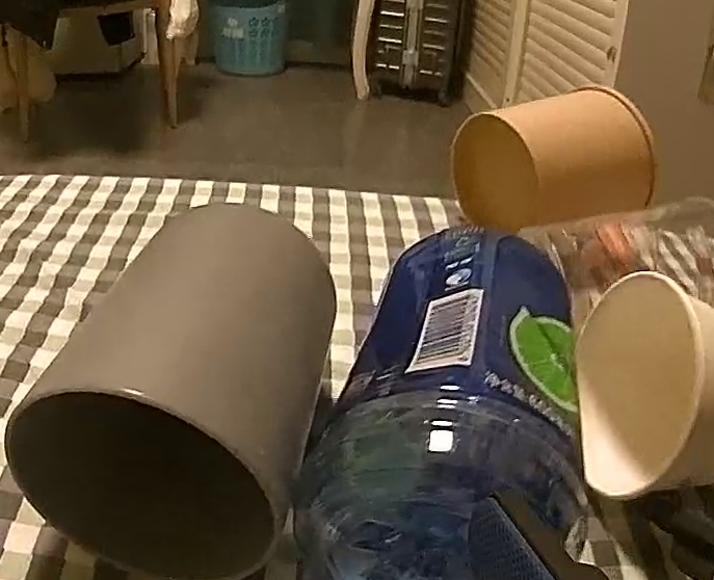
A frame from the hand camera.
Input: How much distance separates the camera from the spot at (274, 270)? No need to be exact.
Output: Roughly 18 cm.
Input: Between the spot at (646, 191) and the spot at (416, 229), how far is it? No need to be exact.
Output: Roughly 13 cm.
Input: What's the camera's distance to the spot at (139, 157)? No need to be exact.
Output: Roughly 166 cm.
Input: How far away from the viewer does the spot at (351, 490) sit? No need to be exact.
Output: Roughly 13 cm.
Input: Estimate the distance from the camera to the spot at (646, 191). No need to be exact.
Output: Roughly 32 cm.
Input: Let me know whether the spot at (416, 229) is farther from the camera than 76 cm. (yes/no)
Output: No.
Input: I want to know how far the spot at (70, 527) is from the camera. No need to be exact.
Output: Roughly 15 cm.
